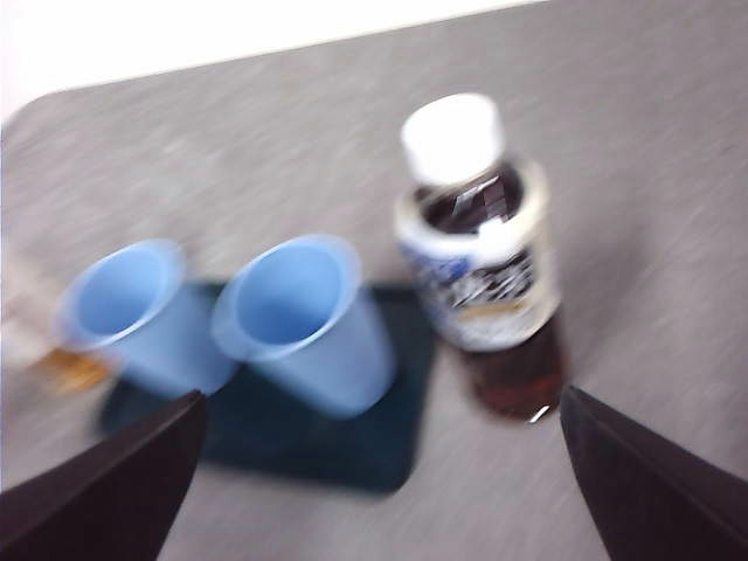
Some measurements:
How wide is the bottle, for grasping purposes?
a. 3.1 cm
b. 22.9 cm
c. 6.1 cm
d. 11.8 cm
=> c.
Along the viewing direction, how far away is the bottle?
a. 7.2 cm
b. 12.1 cm
c. 20.3 cm
d. 4.3 cm
=> c.
